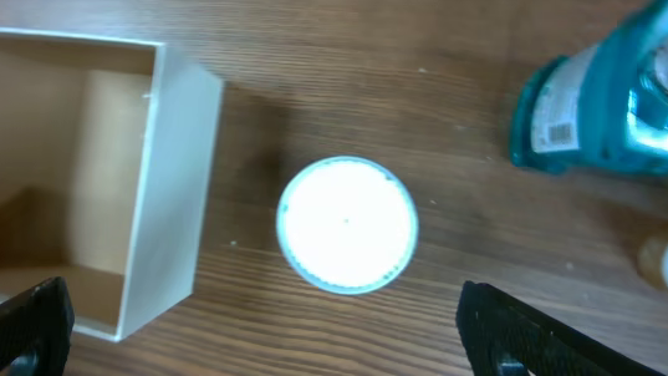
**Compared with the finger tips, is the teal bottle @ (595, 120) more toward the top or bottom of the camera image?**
top

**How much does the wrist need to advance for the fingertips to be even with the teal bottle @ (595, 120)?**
~3.9 inches

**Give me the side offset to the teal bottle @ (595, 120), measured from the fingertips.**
5.6 inches right

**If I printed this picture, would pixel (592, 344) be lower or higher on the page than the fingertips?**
lower

